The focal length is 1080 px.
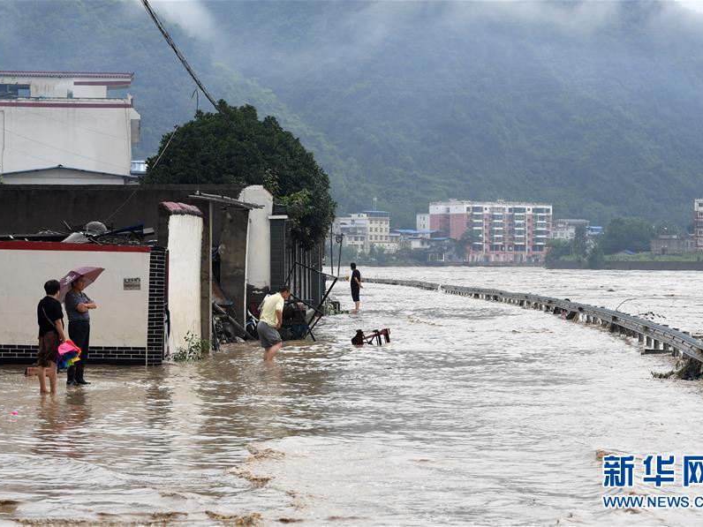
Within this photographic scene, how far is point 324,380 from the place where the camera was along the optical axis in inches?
704

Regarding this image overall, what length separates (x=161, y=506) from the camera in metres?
8.27

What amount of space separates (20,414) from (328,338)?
15415 mm

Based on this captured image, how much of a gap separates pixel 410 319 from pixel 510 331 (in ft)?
21.3

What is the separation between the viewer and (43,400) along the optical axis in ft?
46.5

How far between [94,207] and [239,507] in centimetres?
2110

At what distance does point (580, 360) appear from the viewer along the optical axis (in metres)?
22.2

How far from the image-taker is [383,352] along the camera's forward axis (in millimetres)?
23896

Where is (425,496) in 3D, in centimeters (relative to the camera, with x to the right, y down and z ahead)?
(60, 190, 882)

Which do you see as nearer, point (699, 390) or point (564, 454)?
point (564, 454)

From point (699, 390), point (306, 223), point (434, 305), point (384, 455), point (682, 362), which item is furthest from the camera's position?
point (434, 305)

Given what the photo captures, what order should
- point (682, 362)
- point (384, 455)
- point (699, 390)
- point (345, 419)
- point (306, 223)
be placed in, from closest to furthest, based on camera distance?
1. point (384, 455)
2. point (345, 419)
3. point (699, 390)
4. point (682, 362)
5. point (306, 223)

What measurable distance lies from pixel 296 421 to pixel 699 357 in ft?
27.8

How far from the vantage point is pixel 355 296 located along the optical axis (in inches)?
1665

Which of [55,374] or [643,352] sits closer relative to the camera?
[55,374]

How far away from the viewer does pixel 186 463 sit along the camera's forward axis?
396 inches

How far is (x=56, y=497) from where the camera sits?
8484 mm

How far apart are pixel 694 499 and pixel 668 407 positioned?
5981 millimetres

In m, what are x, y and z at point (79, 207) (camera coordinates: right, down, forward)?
(-7.14, -1.46, 28.31)

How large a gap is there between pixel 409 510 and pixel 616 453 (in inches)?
133

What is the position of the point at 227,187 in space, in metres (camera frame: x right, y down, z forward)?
(-3.13, -1.91, 27.17)

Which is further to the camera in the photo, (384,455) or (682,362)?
(682,362)

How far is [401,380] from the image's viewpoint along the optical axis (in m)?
18.0
